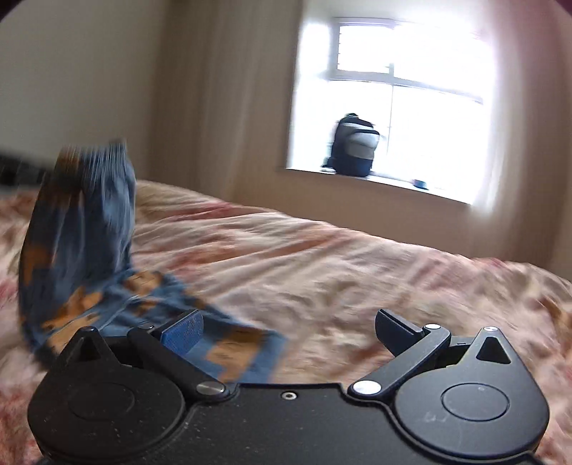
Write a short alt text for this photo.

A gripper's view of a patterned bed with a blue and orange cloth on it, in front of a bright window.

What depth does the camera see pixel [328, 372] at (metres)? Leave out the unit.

0.23

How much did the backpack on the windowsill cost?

Can't tell from the photo.

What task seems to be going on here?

A piece of blue and orange cloth seems to be being lifted or folded on a bed.

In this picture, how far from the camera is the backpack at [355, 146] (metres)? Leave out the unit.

1.62

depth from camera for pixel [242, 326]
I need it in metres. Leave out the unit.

0.27

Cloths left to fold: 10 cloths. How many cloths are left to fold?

There are 10 cloths left to fold.

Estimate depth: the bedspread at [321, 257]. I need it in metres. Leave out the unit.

0.44

